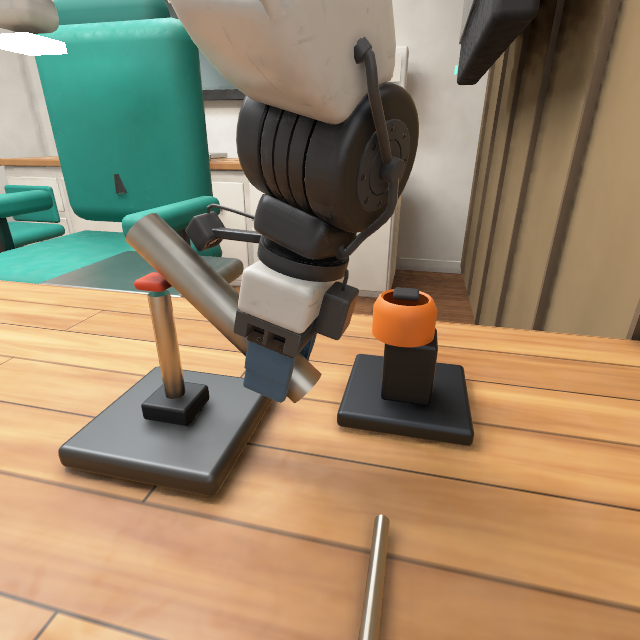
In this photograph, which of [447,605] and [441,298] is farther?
[441,298]

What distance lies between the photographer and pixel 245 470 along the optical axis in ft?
1.254

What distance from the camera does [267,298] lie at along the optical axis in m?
0.284

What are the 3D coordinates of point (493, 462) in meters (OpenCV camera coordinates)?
(0.167, 0.137, 0.393)

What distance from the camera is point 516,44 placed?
1.913 m

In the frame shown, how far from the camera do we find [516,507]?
345 mm

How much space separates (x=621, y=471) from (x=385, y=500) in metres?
0.228

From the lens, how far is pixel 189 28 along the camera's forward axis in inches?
7.84

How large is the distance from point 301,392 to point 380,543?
128mm

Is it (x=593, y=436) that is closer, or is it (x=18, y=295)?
(x=593, y=436)

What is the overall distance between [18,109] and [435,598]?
16.537 ft

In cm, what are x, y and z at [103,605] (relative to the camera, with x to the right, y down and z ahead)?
(-14.4, 18.9, 27.1)

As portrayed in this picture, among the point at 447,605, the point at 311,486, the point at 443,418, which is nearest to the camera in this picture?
the point at 447,605

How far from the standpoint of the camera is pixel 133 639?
0.830ft

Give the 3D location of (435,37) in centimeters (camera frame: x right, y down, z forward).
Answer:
(84.7, -207.2, 299.9)

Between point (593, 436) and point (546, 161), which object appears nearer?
point (593, 436)

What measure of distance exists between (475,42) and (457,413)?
1.279 meters

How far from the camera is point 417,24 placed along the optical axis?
9.822ft

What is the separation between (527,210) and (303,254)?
1407mm

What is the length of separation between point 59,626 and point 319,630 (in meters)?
0.165

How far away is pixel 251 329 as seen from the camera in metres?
0.311

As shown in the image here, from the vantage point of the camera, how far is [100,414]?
16.51 inches

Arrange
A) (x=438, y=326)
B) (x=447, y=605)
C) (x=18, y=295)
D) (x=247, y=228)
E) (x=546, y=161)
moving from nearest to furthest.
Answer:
1. (x=447, y=605)
2. (x=438, y=326)
3. (x=18, y=295)
4. (x=546, y=161)
5. (x=247, y=228)
